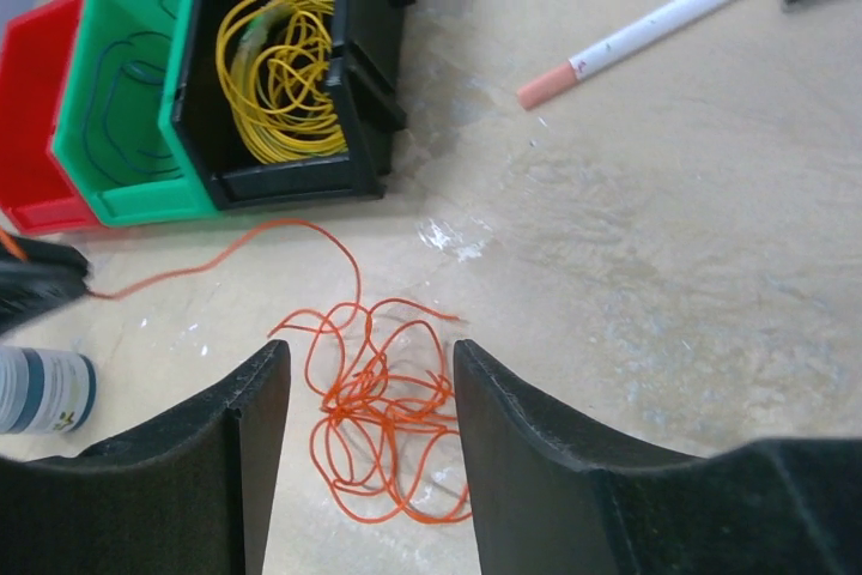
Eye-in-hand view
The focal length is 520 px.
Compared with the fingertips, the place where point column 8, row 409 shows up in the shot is lower.
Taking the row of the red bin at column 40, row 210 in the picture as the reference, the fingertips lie below it.
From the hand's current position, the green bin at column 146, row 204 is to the left.
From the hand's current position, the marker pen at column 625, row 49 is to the right.
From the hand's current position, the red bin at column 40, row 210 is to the left.
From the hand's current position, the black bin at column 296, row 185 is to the left.
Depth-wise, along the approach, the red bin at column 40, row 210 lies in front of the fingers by 0.24 m.
